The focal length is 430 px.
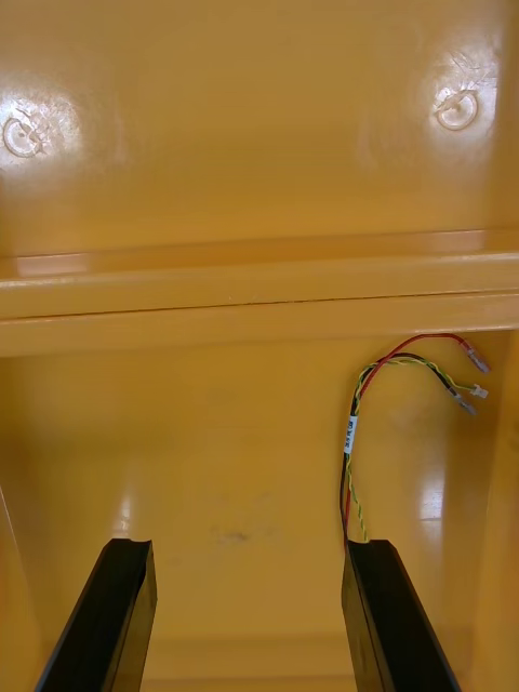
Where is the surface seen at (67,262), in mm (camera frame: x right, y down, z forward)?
(-86, -39, 199)

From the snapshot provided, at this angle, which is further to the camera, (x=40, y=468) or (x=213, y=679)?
(x=213, y=679)

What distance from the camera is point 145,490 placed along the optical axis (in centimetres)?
26.0

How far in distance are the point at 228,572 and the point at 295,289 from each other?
0.208m

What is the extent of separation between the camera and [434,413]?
0.244 m

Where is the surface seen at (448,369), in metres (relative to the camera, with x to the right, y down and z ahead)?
(0.110, 0.013, 0.236)

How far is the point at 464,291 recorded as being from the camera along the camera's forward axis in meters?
0.159

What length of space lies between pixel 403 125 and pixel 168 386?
17.9cm

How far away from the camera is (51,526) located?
0.879ft

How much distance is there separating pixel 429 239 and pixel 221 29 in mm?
135

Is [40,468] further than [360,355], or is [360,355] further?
[40,468]

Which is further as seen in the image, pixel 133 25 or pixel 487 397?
pixel 487 397

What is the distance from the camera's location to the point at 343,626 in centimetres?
28.9

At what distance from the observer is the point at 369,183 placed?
209 millimetres

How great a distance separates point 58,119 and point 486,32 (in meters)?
0.201

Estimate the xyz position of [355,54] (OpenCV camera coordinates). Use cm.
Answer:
(4.8, -13.3, 19.3)

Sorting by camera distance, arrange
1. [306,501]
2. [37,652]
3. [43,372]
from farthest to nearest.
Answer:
[37,652]
[306,501]
[43,372]

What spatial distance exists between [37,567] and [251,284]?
24.9 centimetres

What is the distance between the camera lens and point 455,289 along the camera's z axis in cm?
15.9

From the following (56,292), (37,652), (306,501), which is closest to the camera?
(56,292)

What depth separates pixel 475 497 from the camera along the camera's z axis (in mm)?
261

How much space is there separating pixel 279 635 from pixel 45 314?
0.879 feet

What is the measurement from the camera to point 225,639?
0.294 metres
